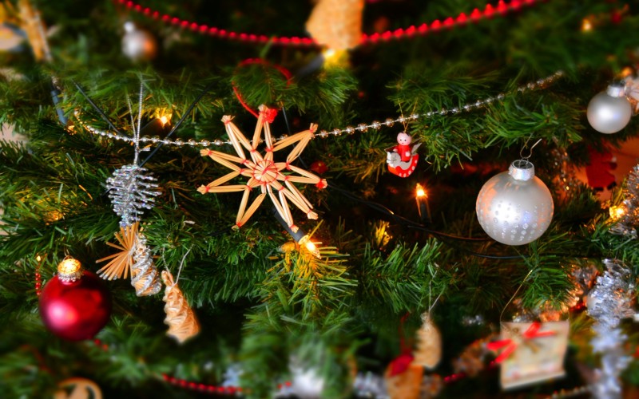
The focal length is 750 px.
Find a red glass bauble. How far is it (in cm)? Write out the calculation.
Location: (75, 306)
Opposite edges: (40, 313), (110, 301)
Apparent size = sqrt((110 - 40)**2 + (313 - 301)**2) = 71 px
Physical size ~ 5.7 cm
Distance from the camera = focal length * physical size / apparent size = 750 * 5.7 / 71 = 60.2 cm
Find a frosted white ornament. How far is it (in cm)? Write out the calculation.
Location: (515, 205)
Opposite edges: (506, 244), (525, 159)
Apparent size = sqrt((525 - 506)**2 + (244 - 159)**2) = 87 px
Physical size ~ 6.9 cm
Distance from the camera = focal length * physical size / apparent size = 750 * 6.9 / 87 = 59.5 cm
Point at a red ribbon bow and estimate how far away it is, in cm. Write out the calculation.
Location: (513, 345)
Opposite edges: (489, 349), (555, 331)
Apparent size = sqrt((555 - 489)**2 + (349 - 331)**2) = 68 px
Physical size ~ 5.9 cm
Distance from the camera = focal length * physical size / apparent size = 750 * 5.9 / 68 = 65.1 cm
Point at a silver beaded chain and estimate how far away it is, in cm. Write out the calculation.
Location: (338, 130)
Opposite edges: (82, 126), (561, 74)
Apparent size = sqrt((561 - 82)**2 + (126 - 74)**2) = 482 px
Physical size ~ 39.0 cm
Distance from the camera = focal length * physical size / apparent size = 750 * 39.0 / 482 = 60.7 cm
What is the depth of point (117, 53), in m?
0.47
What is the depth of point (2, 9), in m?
0.46
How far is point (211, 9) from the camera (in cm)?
48.0
